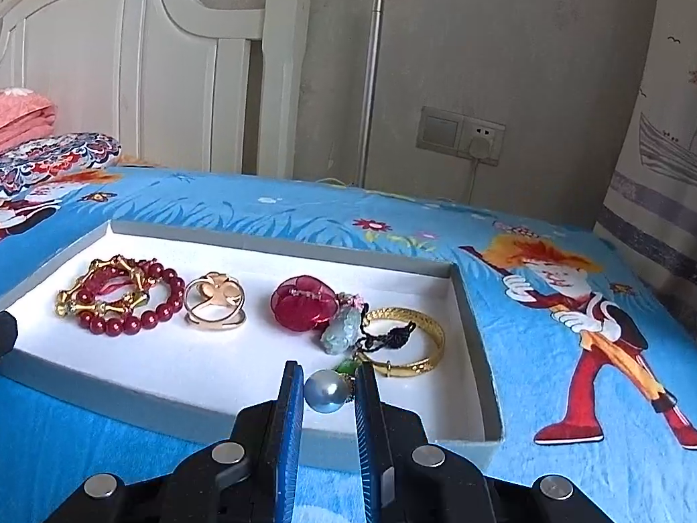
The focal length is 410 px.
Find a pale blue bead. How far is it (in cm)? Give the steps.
Position in the image: (327, 390)
Endpoints: (327, 369), (327, 414)
Size in the image = 414 − 369 = 45 px
Actual size ≈ 1.4 cm
Distance from the camera = focal length × actual size / size in the image = 410 × 1.4 / 45 = 12.8 cm
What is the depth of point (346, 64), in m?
0.78
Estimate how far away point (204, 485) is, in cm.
6.5
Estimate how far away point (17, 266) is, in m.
0.29
